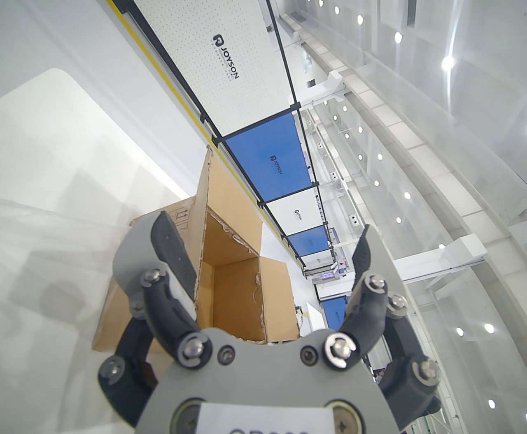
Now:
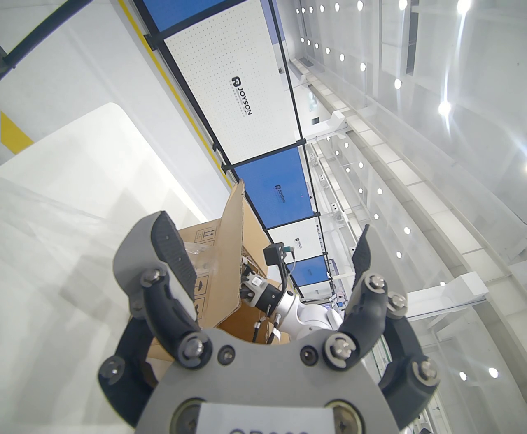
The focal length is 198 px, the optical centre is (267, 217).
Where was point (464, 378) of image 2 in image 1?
[461, 333]
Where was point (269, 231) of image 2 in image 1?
[268, 204]
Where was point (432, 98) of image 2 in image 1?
[434, 52]
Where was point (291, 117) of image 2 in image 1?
[284, 81]
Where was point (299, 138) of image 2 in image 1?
[293, 102]
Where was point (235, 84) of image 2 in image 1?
[217, 43]
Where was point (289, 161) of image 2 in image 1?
[284, 129]
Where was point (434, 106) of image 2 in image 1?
[436, 61]
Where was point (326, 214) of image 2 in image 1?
[325, 183]
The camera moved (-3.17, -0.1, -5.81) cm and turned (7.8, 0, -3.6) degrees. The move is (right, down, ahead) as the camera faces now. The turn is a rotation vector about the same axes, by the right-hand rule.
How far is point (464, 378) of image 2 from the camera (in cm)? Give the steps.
Same point in image 1: (461, 333)
Lens distortion: too large to triangulate
Depth by eye ≈ 396.9 cm
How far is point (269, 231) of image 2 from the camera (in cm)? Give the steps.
Same point in image 1: (268, 204)
Lens distortion: small
With the camera's turn undone = (268, 204) rotated by (-7.8, 0, 3.6) degrees = (268, 231)
Parallax in x = 268 − 269 = -1 px, too small to triangulate
Depth by eye ≈ 364.5 cm
